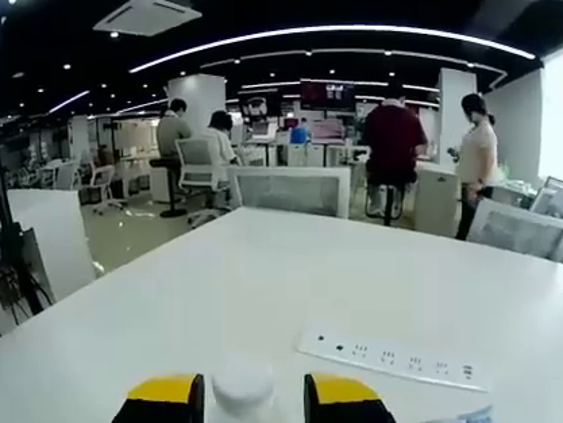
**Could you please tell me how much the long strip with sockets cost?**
I'm sorry, but its price can't be told from the photo.

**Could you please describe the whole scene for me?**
This is a wide-angle view across a large, pale tabletop in an open office with a dark ceiling and bright strip lights. A few people are sitting or standing around desks in the background. Two black and yellow gripper fingers reach in at the bottom edge, with a small round white object between them.

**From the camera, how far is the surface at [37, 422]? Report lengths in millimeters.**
173 mm

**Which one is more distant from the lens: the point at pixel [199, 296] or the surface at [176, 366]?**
the point at pixel [199, 296]

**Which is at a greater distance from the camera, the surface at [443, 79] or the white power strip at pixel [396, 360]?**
the surface at [443, 79]

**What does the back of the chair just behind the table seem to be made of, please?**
Mesh with a pale frame.

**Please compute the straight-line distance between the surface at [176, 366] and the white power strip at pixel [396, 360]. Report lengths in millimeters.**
309 mm

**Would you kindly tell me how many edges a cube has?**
A cube has twelve edges.

